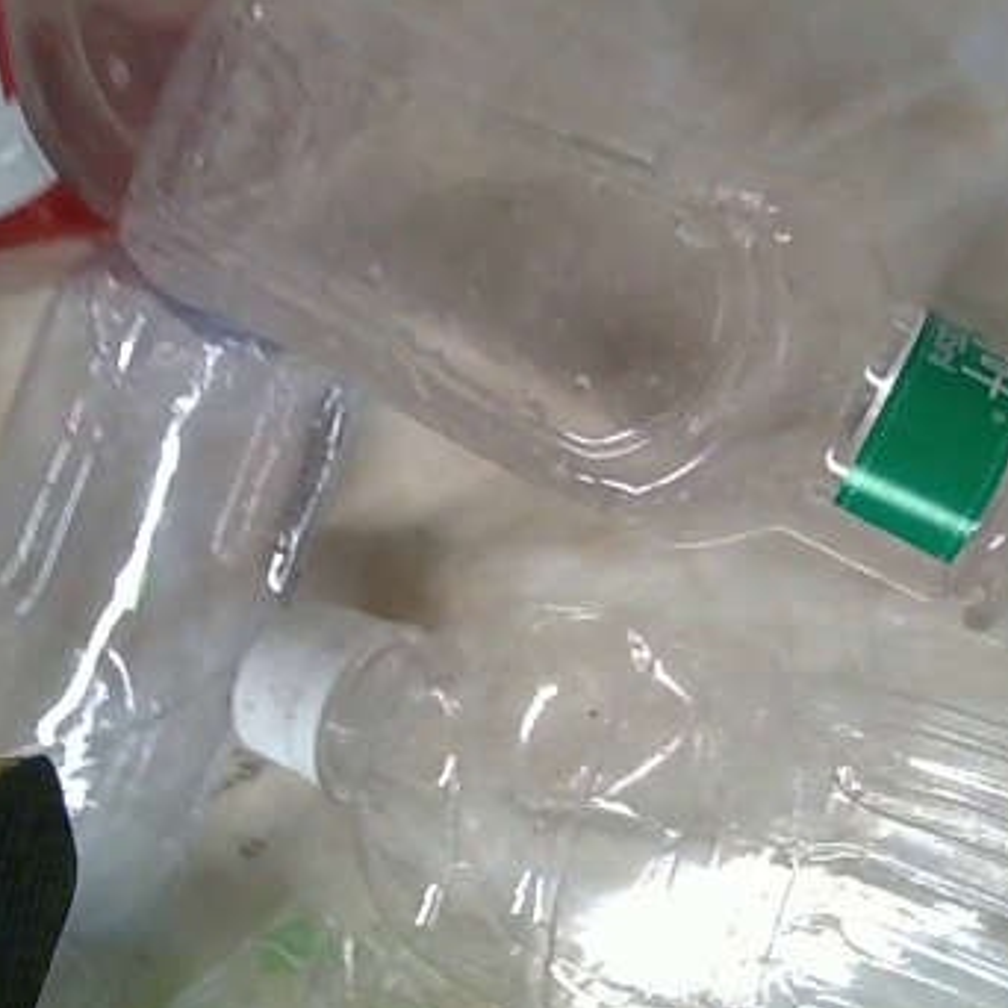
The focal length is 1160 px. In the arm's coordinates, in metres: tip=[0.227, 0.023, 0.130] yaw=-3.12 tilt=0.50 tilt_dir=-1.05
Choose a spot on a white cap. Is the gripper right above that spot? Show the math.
White cap: at (287, 688)
Spot straight below the gripper: (802, 561)
Gap right in the picture ≈ -0.086 m
Gap up in the picture ≈ -0.020 m
Picture right, in the arm's axes = (cos(yaw), sin(yaw)) = (cos(-3.12), sin(-3.12)) = (-1.000, -0.022)
Picture up, in the arm's axes = (-sin(yaw), cos(yaw)) = (0.022, -1.000)
Move = gap right · picture right + gap up · picture up = -0.086 · (-1.000, -0.022) + (-0.020) · (0.022, -1.000) = (0.086, 0.022) m
Goal = tip + move = (0.227, 0.023) + (0.086, 0.022) = (0.313, 0.045) m
Length of the move = √(0.086² + 0.022²) = 0.089 m
Lined up (within 0.02 m)? 0.089 ≥ 0.02, so no
